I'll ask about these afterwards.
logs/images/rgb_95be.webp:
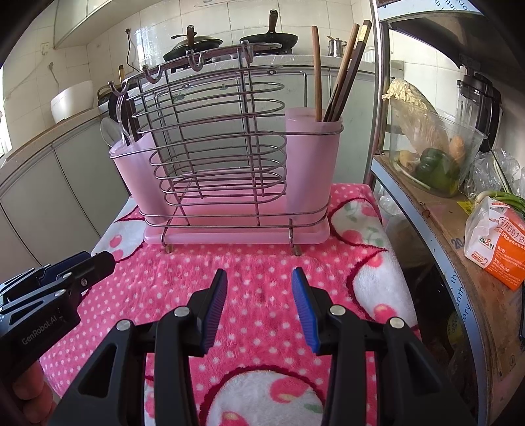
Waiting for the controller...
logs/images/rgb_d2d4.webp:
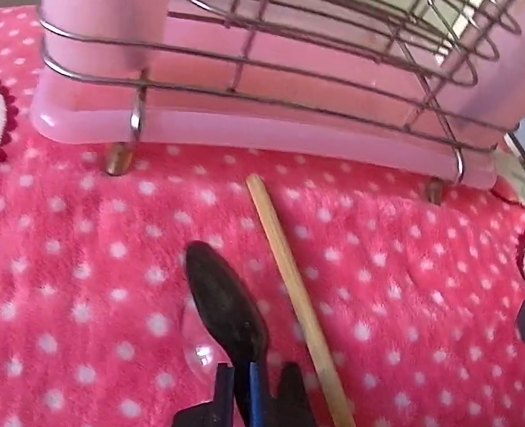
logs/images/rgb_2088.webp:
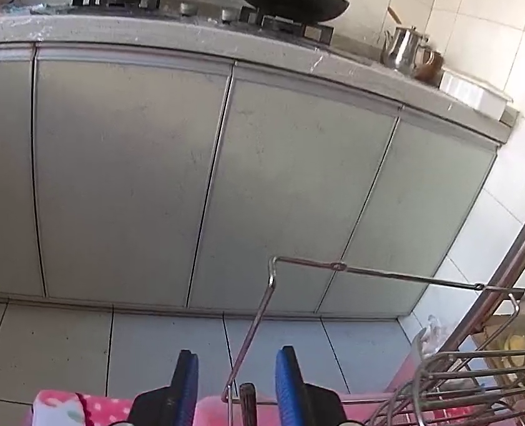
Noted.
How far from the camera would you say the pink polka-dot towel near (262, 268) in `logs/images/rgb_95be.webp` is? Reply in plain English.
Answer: Roughly 24.9 centimetres.
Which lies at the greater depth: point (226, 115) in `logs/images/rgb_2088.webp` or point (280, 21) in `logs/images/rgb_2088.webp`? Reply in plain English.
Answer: Point (280, 21) in `logs/images/rgb_2088.webp` is the farther one.
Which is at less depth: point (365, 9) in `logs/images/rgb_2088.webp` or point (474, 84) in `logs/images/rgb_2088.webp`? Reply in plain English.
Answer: That's point (474, 84) in `logs/images/rgb_2088.webp`.
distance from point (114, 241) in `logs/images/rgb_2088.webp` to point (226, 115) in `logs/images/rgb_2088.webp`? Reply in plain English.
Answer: Roughly 39.5 centimetres in a straight line.
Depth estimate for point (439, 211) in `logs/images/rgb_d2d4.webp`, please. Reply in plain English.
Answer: 22.9 centimetres, roughly.
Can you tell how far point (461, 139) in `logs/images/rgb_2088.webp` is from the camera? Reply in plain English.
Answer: Around 90.7 centimetres.
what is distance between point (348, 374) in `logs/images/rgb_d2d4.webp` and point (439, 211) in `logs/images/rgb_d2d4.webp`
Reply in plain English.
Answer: ~12.4 centimetres
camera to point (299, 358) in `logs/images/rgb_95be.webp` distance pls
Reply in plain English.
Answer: Around 16.3 centimetres.
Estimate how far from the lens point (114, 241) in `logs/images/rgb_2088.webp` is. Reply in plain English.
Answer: Close to 86.3 centimetres.
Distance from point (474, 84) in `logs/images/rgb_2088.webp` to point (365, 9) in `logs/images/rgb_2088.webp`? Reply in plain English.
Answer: It's about 56.8 centimetres.
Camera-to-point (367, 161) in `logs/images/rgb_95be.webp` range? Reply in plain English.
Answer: Looks like 46.0 centimetres.
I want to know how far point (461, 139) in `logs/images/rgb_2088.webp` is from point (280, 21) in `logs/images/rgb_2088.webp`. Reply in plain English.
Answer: It's about 56.5 centimetres.
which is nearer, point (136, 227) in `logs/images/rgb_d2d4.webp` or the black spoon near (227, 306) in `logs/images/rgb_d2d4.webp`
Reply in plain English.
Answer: The black spoon near (227, 306) in `logs/images/rgb_d2d4.webp`, I think.
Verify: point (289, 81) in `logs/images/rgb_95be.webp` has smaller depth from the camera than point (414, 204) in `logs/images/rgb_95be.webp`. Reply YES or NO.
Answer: NO.
